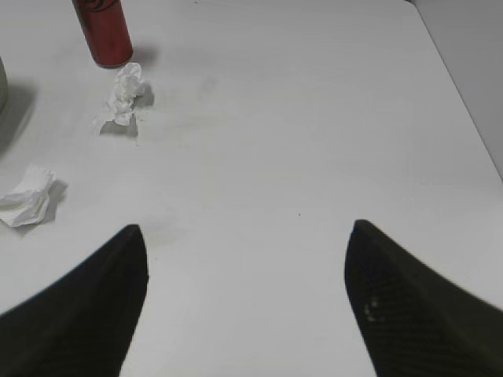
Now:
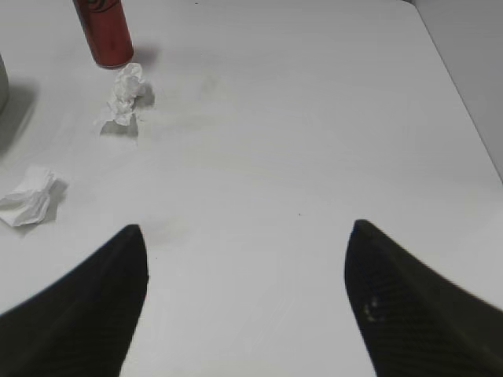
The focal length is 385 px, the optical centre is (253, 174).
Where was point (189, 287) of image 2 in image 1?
[188, 288]
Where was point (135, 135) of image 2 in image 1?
[135, 135]
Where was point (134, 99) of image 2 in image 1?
[133, 99]
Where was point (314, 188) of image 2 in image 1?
[314, 189]
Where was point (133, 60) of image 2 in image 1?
[132, 59]
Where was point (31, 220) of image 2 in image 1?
[30, 220]
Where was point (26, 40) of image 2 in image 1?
[25, 39]
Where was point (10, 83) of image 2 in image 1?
[9, 83]
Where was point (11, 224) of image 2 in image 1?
[10, 224]
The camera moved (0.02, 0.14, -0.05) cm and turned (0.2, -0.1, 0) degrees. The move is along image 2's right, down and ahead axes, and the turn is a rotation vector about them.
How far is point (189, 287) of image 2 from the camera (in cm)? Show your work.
In image 1: (188, 288)
Lens distortion: small
With the camera's turn undone = (188, 288) rotated by (-0.2, 0.1, 0) degrees = (189, 289)
Shift in y = 289 - 287 = 2 px, too small to triangulate
Depth ≈ 35.2 cm
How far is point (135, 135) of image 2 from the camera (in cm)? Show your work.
In image 1: (135, 135)
Lens distortion: small
With the camera's turn undone = (135, 135) rotated by (-0.2, 0.1, 0) degrees = (136, 136)
Shift in x = 136 - 135 = 1 px, too small to triangulate
Depth ≈ 46.5 cm
